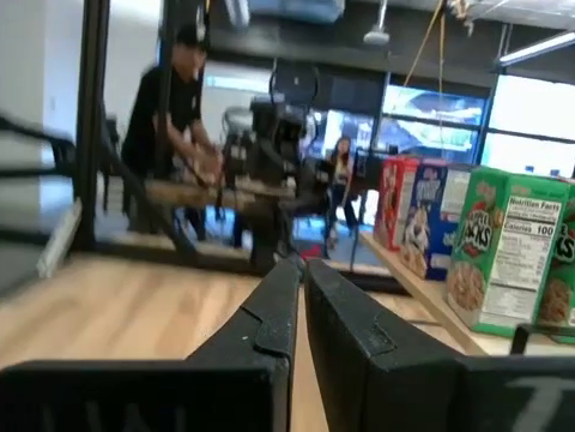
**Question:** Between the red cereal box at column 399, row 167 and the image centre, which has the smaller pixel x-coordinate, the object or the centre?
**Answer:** the centre

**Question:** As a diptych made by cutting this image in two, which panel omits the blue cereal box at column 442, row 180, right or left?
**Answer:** left

